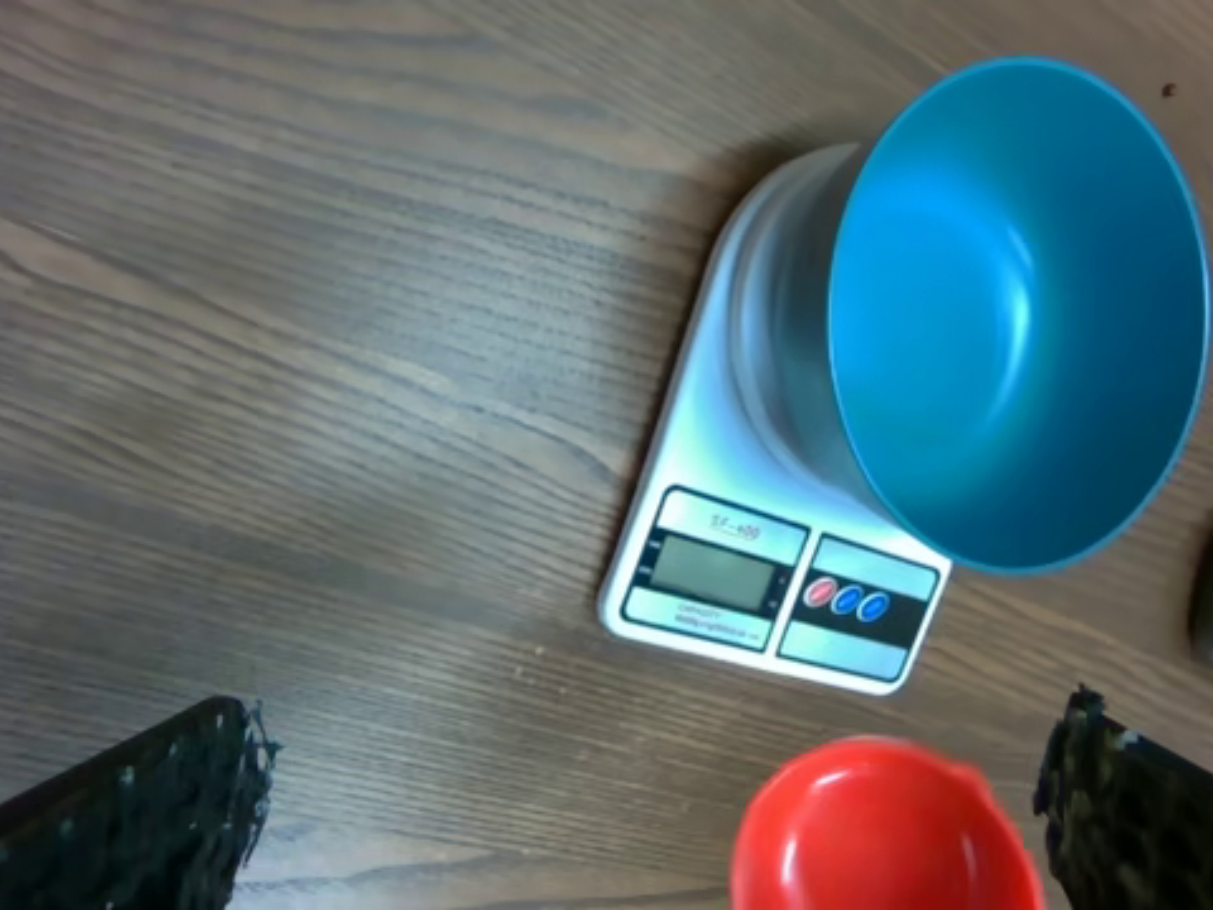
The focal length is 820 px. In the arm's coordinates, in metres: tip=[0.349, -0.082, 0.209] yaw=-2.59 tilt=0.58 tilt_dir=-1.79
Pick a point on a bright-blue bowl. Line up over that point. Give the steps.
Bright-blue bowl: pixel (1014, 302)
Going straight down, the gripper lands at: (406, 520)
Error right in the picture: about 0.235 m
Error up in the picture: about 0.087 m
Picture right, in the arm's axes = (cos(yaw), sin(yaw)) = (cos(-2.59), sin(-2.59)) = (-0.852, -0.524)
Picture up, in the arm's axes = (-sin(yaw), cos(yaw)) = (0.524, -0.852)
Move = error right * picture right + error up * picture up = 0.235 * (-0.852, -0.524) + 0.087 * (0.524, -0.852) = (-0.155, -0.197) m
Goal = tip + move = (0.349, -0.082) + (-0.155, -0.197) = (0.194, -0.279) m
Distance to move = sqrt((-0.155)^2 + (-0.197)^2) = 0.251 m
Already lined up (within 0.02 m)? 0.251 >= 0.02, so no
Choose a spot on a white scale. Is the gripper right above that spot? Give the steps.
White scale: pixel (734, 570)
Going straight down, the gripper lands at: (406, 520)
Error right in the picture: about 0.122 m
Error up in the picture: about -0.022 m
Picture right, in the arm's axes = (cos(yaw), sin(yaw)) = (cos(-2.59), sin(-2.59)) = (-0.852, -0.524)
Picture up, in the arm's axes = (-sin(yaw), cos(yaw)) = (0.524, -0.852)
Move = error right * picture right + error up * picture up = 0.122 * (-0.852, -0.524) + (-0.022) * (0.524, -0.852) = (-0.115, -0.045) m
Goal = tip + move = (0.349, -0.082) + (-0.115, -0.045) = (0.234, -0.127) m
Distance to move = sqrt((-0.115)^2 + (-0.045)^2) = 0.123 m
Lined up (within 0.02 m)? 0.123 >= 0.02, so no
